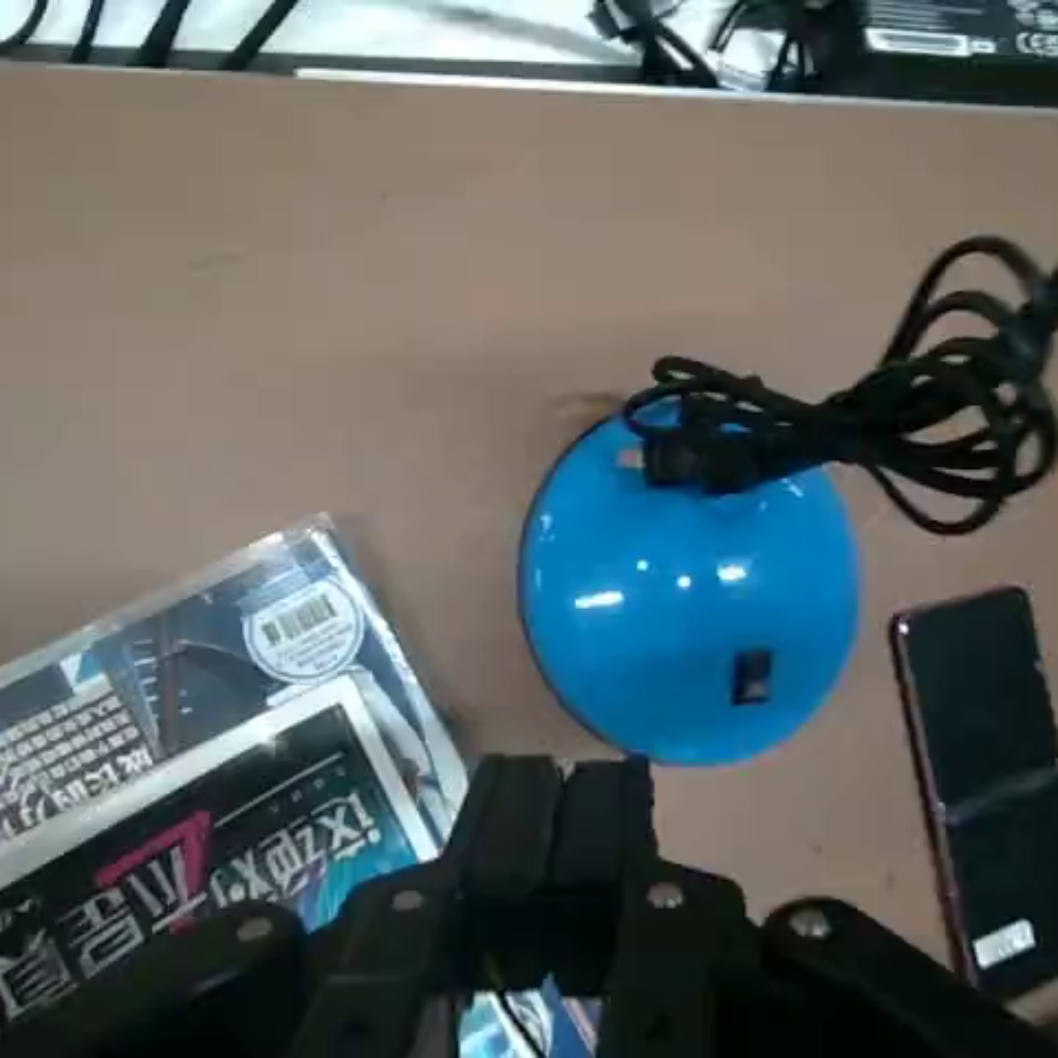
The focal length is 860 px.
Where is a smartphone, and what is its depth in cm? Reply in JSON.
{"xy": [1010, 854], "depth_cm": 36.5}
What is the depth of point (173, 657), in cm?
25.6
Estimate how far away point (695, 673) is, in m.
0.316
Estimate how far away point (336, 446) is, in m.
0.287
